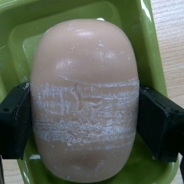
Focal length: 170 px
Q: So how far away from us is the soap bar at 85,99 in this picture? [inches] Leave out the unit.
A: 2.8
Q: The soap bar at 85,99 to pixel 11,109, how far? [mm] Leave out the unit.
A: 31
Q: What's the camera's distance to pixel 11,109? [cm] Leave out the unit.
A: 6.4
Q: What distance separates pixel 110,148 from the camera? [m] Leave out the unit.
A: 0.076
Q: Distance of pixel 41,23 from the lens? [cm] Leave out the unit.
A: 10.5
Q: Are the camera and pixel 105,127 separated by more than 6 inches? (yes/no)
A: no
